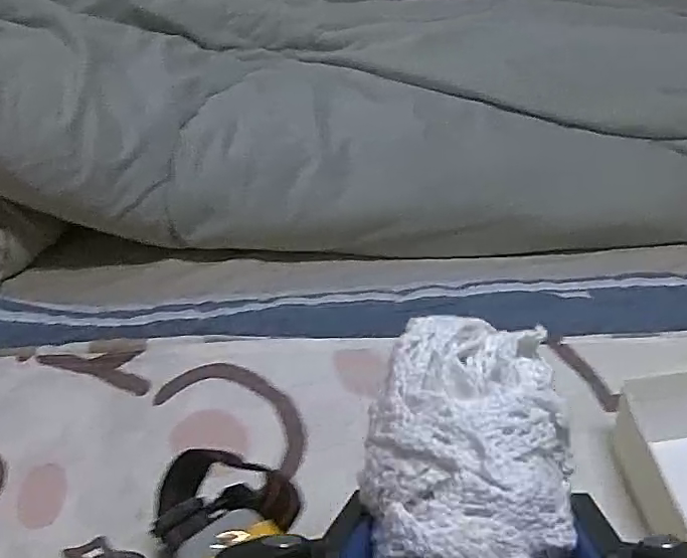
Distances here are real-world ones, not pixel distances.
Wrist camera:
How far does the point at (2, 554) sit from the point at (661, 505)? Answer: Approximately 34.5 centimetres.
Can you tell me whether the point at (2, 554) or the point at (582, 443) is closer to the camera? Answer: The point at (2, 554).
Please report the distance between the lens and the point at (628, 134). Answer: Approximately 65.2 centimetres.
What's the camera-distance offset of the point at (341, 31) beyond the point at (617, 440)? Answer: Approximately 29.8 centimetres.
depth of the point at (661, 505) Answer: Approximately 34.2 centimetres.
